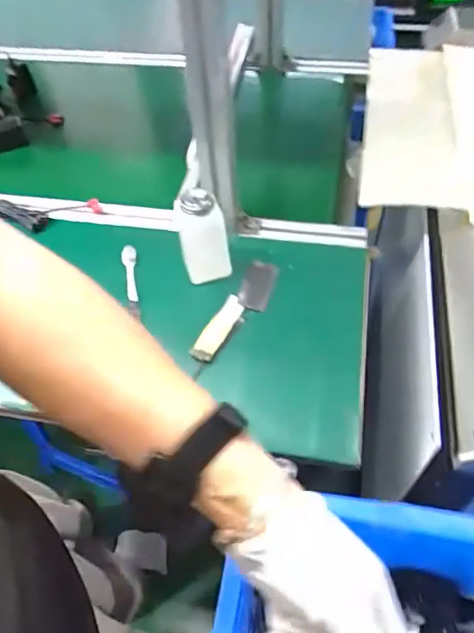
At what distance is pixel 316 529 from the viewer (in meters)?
0.272

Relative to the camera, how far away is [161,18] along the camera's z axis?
1331 millimetres

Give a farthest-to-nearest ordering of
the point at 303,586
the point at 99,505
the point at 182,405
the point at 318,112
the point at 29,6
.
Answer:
1. the point at 29,6
2. the point at 99,505
3. the point at 318,112
4. the point at 182,405
5. the point at 303,586

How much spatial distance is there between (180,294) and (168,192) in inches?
11.00

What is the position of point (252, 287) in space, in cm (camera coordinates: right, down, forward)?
(2.0, -3.7, 63.4)

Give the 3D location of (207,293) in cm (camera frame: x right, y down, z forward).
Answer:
(-3.8, -3.0, 64.0)

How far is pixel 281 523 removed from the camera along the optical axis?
0.892 ft

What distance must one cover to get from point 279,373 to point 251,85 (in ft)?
2.591

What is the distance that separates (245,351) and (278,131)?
30.15 inches

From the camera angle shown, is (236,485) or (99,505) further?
(99,505)

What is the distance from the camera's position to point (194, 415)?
29.2 cm

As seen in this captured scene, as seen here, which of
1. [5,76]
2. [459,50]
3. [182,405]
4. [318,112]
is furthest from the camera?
[318,112]

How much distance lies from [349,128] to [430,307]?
0.574 m

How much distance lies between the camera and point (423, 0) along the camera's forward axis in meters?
1.818

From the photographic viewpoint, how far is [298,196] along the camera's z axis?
4.434ft

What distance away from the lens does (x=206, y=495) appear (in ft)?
0.930

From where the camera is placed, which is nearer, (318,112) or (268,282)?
(268,282)

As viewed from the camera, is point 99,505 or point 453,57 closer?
point 453,57

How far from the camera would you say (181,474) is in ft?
3.856

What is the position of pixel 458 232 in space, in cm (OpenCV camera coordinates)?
(26.2, -10.0, 59.3)

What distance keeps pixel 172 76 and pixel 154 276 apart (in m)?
0.542

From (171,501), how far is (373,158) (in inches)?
34.24

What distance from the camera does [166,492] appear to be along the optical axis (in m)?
1.189
